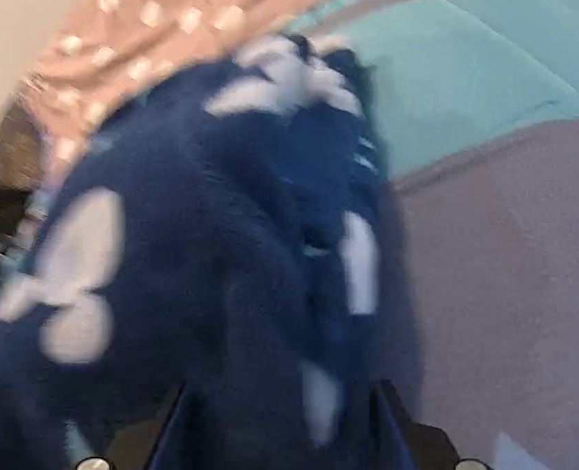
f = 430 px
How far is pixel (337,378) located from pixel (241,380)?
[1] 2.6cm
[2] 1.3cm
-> [1] 2.6cm
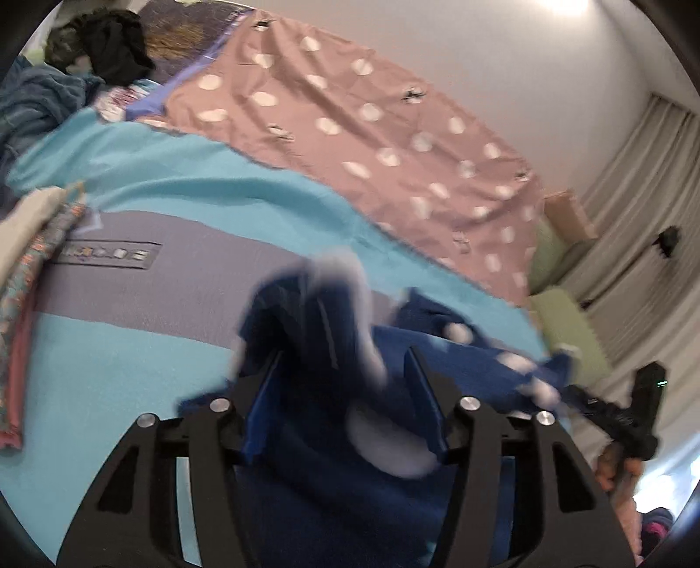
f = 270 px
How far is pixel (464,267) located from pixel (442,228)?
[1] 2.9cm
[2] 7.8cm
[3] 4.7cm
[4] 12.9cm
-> [4] 12.9cm
